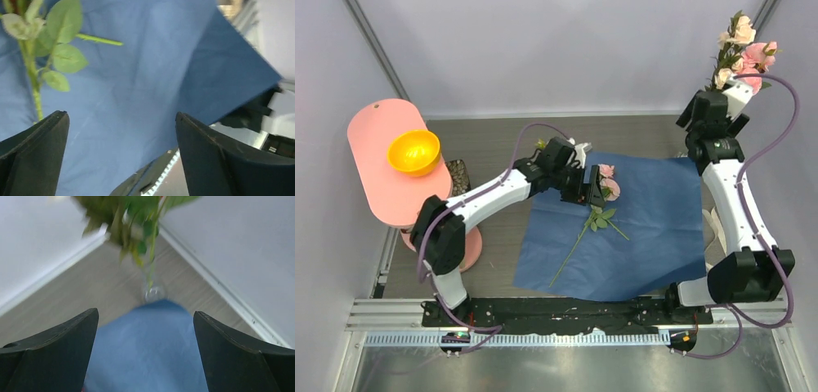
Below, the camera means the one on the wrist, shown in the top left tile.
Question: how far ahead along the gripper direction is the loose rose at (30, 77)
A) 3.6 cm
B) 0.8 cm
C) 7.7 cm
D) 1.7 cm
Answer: C

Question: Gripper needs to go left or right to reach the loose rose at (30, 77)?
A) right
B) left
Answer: B

